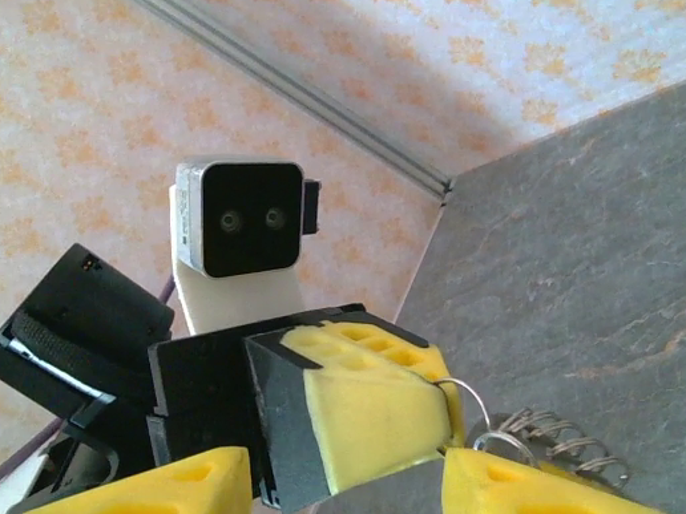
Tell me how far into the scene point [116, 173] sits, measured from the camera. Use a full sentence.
From where the picture was taken, point [116, 173] is about 0.757 meters away.
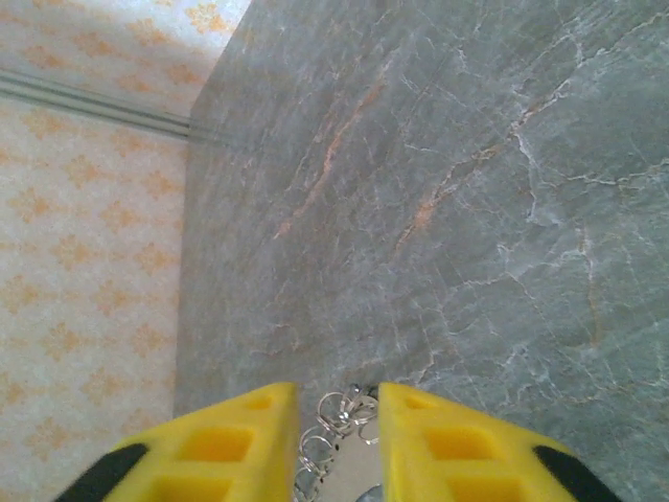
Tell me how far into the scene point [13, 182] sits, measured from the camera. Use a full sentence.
From where the picture was taken, point [13, 182] is about 0.638 meters away.
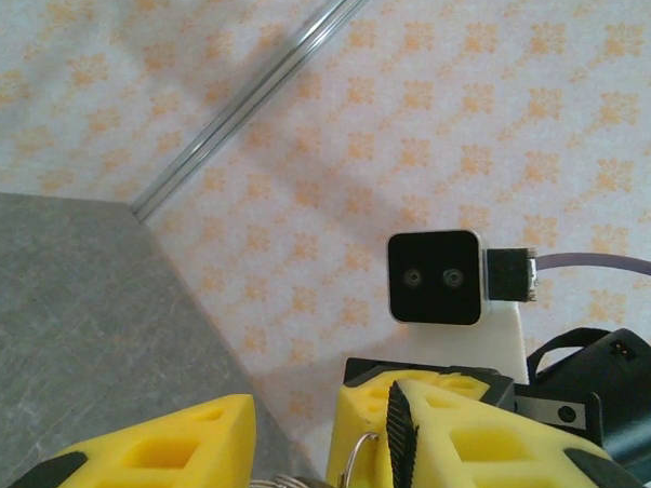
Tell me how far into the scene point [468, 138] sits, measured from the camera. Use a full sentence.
From where the picture was taken, point [468, 138] is about 0.668 meters away.
